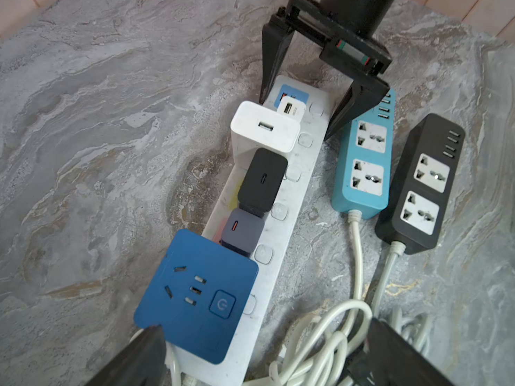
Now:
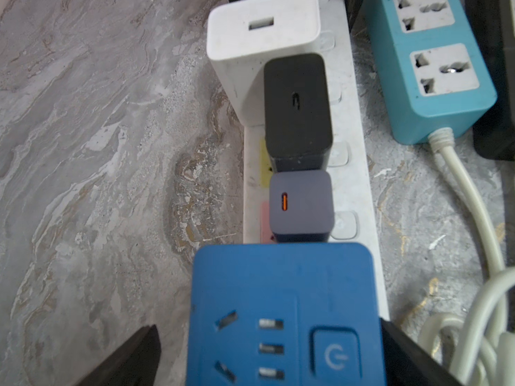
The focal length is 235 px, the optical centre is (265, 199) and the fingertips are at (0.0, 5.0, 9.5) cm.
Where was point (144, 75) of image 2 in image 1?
[186, 87]
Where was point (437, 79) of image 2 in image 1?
[362, 180]
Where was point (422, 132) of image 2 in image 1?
[346, 207]
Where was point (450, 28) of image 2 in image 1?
[380, 155]
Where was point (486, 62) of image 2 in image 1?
[393, 182]
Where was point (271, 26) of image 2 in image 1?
[270, 130]
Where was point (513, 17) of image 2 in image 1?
[417, 165]
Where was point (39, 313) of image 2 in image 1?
[47, 229]
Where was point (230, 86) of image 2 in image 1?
[236, 144]
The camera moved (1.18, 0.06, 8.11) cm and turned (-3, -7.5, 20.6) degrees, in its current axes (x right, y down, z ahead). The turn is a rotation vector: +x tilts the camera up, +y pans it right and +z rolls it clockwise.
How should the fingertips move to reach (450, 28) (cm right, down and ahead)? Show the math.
Same point in image 1: (380, 155)
Lens distortion: small, but non-square pixels can throw off triangulation
Estimated depth: about 15.7 cm
Right of the camera: about 12.4 cm
Down from the camera: about -10.8 cm
Offset = (right, down, depth) - fingertips = (12.4, -10.8, 15.7) - (0.0, 5.0, 9.5) = (12.4, -15.8, 6.2) cm
Between the fingers? no
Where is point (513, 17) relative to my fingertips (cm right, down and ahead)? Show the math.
Same point in image 1: (417, 165)
Lens distortion: small
Without the rotation = (417, 165) rotated by (3, 7.5, -20.6) degrees = (440, 85)
Parallax in x = 440 - 513 = -73 px
Pixels from centre = 440 - 265 = 175 px
Depth = (focal length * move right - pixels from centre * move ahead) / parallax = (235 * 1.18 - 175 * 8.11) / (-73) = (277.3 - 1419.25) / (-73) = -1141.95 / (-73) = 15.6 cm
Right of the camera: about 16.5 cm
Down from the camera: about -11.4 cm
Offset = (right, down, depth) - fingertips = (16.5, -11.4, 15.6) - (0.0, 5.0, 9.5) = (16.5, -16.4, 6.1) cm
Between the fingers? no
